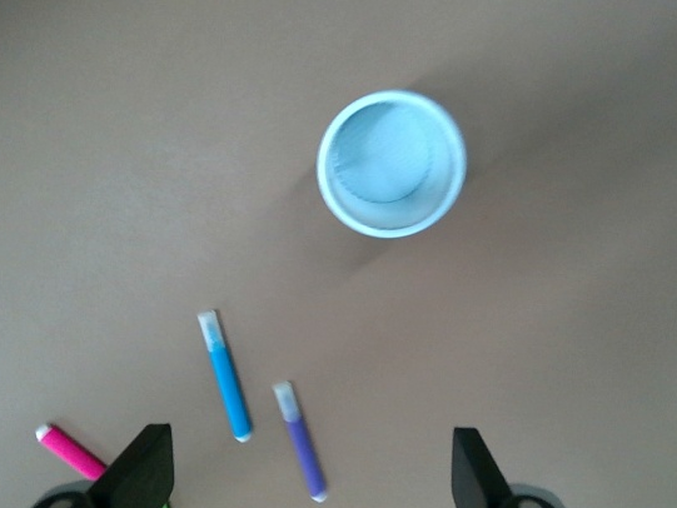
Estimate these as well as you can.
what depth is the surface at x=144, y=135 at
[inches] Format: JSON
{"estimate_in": 15.7}
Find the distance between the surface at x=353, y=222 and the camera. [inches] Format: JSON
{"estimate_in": 12.4}
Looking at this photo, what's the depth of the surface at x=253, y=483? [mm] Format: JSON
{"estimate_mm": 489}
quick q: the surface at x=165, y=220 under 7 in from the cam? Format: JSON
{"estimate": false}
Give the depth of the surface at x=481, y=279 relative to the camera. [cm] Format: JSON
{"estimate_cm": 41.8}
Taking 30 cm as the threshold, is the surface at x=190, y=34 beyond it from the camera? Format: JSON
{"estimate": true}
